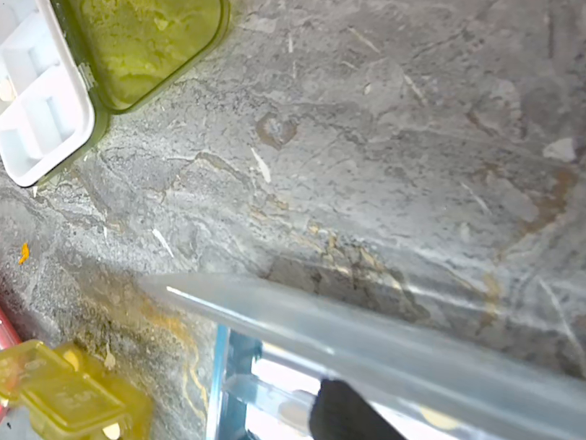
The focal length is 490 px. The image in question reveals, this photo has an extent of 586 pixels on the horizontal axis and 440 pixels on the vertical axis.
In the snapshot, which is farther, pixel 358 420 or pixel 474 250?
pixel 474 250

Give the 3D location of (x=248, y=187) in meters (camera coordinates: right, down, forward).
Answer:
(-0.017, -0.012, 0.192)

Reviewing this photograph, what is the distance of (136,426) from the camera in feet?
0.700

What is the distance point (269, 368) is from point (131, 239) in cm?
7.7

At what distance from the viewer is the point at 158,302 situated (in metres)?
0.216

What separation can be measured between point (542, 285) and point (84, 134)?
161 mm

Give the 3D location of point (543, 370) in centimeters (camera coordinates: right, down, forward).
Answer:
(6.2, 3.5, 17.3)

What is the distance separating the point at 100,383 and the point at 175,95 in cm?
12.1

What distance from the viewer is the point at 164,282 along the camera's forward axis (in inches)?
8.37

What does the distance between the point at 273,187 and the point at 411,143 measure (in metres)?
0.046

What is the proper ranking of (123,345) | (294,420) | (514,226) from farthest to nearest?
(123,345), (294,420), (514,226)

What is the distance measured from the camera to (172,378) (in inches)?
8.66

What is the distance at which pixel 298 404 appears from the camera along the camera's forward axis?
191 millimetres

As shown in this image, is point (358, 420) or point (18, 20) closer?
point (358, 420)

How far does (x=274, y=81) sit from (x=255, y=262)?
64 mm

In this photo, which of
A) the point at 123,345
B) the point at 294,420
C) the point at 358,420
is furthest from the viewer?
the point at 123,345

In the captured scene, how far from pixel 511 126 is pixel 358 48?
4.5 cm

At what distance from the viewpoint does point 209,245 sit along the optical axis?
0.664ft

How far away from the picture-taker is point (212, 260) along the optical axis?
20.3cm

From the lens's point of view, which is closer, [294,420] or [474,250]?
[474,250]

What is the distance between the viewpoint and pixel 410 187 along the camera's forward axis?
0.572 ft

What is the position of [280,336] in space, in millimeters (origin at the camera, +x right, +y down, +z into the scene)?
(-6, 35, 176)

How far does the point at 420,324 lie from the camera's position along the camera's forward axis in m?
0.181
